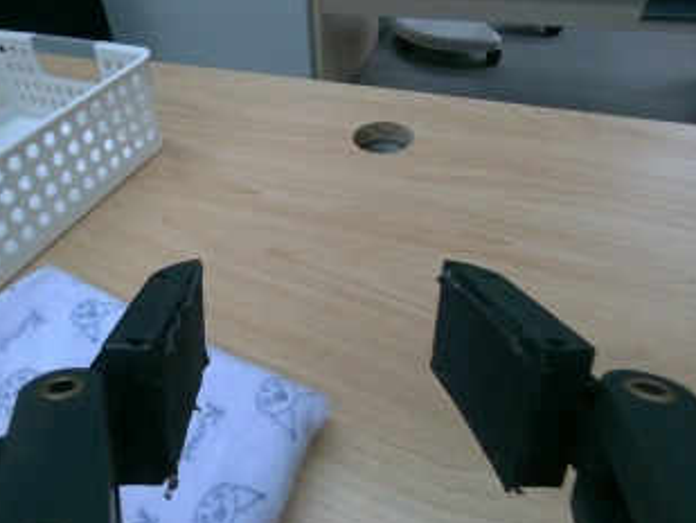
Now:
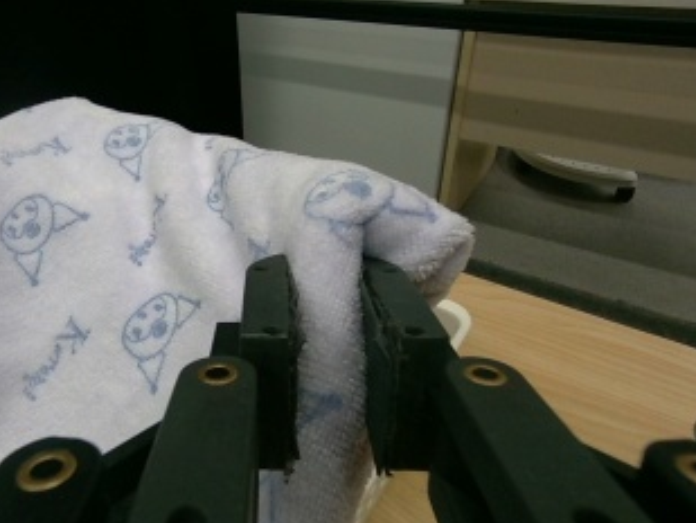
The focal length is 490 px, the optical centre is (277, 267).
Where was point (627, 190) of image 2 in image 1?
[494, 53]
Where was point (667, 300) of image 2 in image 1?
hidden
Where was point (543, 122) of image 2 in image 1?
out of view
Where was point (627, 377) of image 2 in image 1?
[323, 113]
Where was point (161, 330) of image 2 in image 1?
out of view
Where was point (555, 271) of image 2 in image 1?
hidden
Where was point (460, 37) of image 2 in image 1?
out of view
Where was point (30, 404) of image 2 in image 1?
out of view
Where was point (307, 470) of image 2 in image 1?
out of view
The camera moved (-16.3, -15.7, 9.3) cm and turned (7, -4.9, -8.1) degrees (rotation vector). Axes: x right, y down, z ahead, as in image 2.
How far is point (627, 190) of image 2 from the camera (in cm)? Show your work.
Same point in image 1: (494, 53)
Lens distortion: small
With the camera's turn undone = (494, 53) rotated by (-7, 4.9, 8.1) degrees = (560, 148)
Parallax in x = 560 - 627 = -67 px
Pixels from centre = 560 - 277 = 283 px
Depth = (focal length × move right - pixels from centre × move ahead) / parallax = (490 × (-16.3) - 283 × 9.3) / (-67) = (-7987 - 2631.9) / (-67) = -10618.9 / (-67) = 158.5 cm
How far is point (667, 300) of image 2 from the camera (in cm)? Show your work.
Same point in image 1: hidden, so can't triangulate
Depth by eye ≈ 120.9 cm
